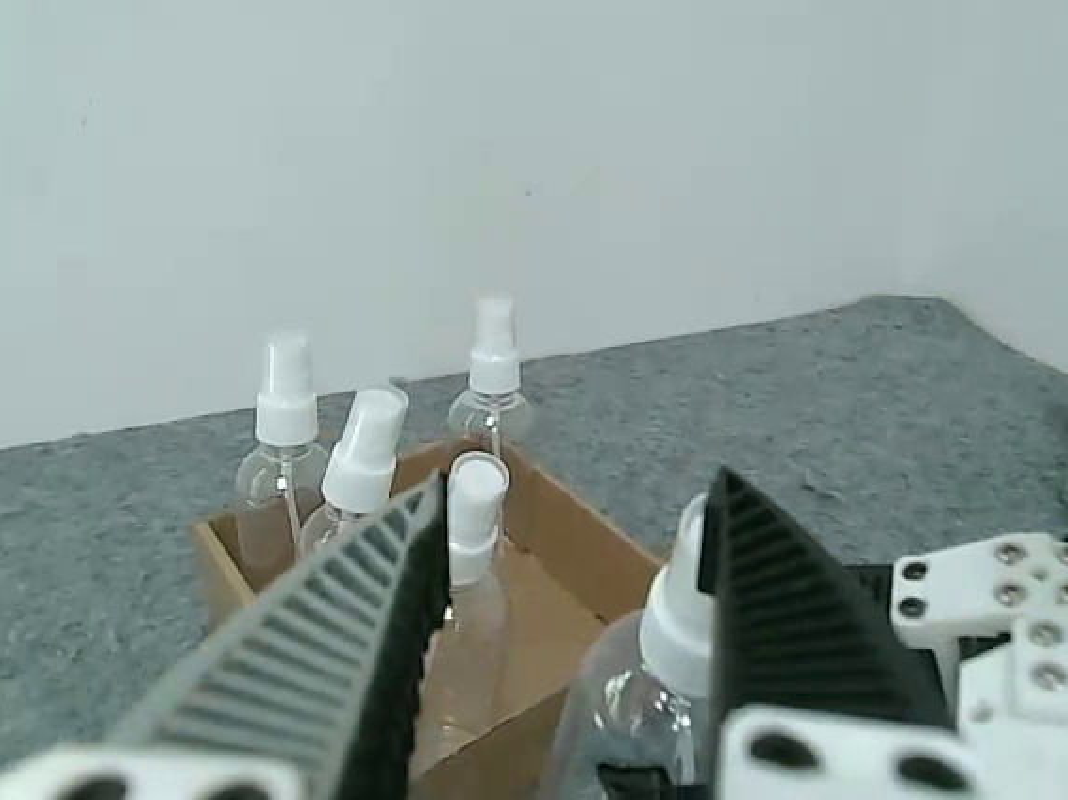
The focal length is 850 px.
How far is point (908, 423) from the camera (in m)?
0.677
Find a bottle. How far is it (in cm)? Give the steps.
Position in the image: (357, 480)
Endpoints: (328, 462), (390, 486)
Apparent span = √((390 − 328)² + (486 − 462)²) = 66 px
True span ≈ 2.5 cm
Depth = focal length × true span / apparent span = 850 × 2.5 / 66 = 32.2 cm
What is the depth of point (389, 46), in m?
0.538
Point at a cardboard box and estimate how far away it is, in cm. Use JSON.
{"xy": [574, 574], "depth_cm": 45.3}
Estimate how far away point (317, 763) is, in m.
0.076
